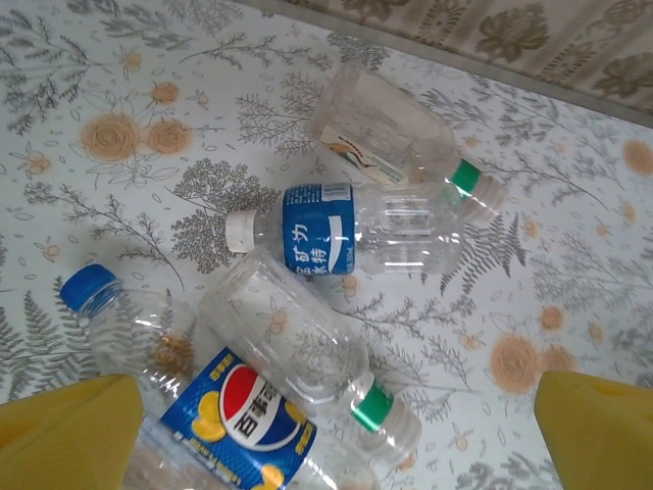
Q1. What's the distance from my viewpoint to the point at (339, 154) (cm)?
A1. 32.3 cm

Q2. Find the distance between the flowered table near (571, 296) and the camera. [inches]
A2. 13.9 in

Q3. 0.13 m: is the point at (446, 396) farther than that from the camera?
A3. yes

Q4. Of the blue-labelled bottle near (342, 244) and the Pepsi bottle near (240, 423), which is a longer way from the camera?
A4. the blue-labelled bottle

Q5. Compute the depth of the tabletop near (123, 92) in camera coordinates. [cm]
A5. 31.1 cm

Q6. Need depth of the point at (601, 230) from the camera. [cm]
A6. 37.8 cm

